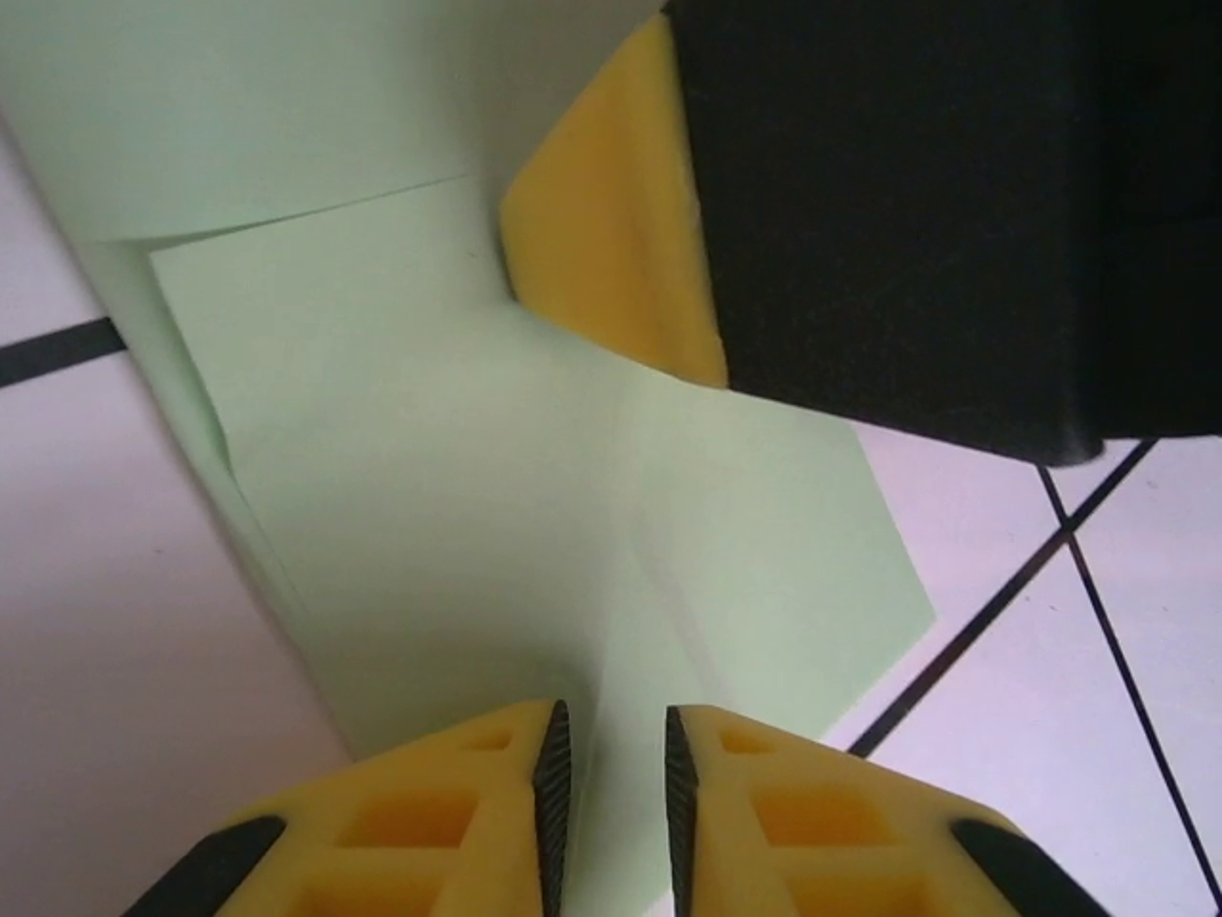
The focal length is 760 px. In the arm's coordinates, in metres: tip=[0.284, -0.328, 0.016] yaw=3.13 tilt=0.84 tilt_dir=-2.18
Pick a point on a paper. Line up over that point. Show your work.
Paper: pixel (506, 514)
Going straight down, the gripper lands at: (586, 730)
Offset right in the image ≈ -0.012 m
Offset up in the image ≈ 0.028 m
Image right, in the arm's axes = (cos(yaw), sin(yaw)) = (cos(3.13), sin(3.13)) = (-1.000, 0.012)
Image up, in the arm's axes = (-sin(yaw), cos(yaw)) = (-0.012, -1.000)
Move = offset right × image right + offset up × image up = -0.012 × (-1.000, 0.012) + 0.028 × (-0.012, -1.000) = (0.012, -0.028) m
New position = tip + move = (0.284, -0.328) + (0.012, -0.028) = (0.296, -0.356) m
Length of the move = √(0.012² + (-0.028)²) = 0.030 m
Already lined up (within 0.02 m)? 0.030 ≥ 0.02, so no
